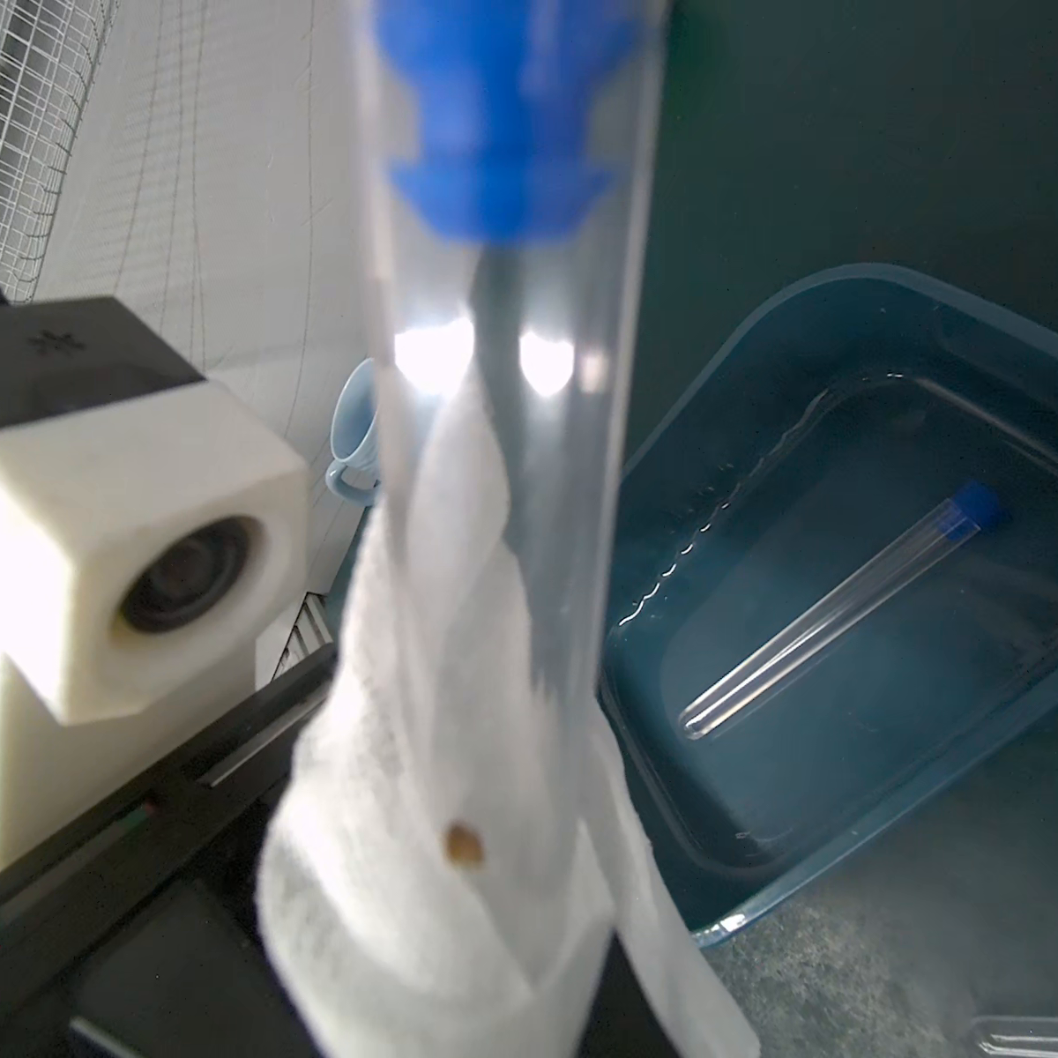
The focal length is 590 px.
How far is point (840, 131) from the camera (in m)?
0.33
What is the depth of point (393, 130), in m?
0.06
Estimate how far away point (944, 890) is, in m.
0.21
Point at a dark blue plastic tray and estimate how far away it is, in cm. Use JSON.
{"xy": [877, 391], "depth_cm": 27.0}
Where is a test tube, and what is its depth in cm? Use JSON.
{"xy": [971, 512], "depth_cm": 23.0}
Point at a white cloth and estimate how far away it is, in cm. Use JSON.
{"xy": [395, 905], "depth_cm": 6.2}
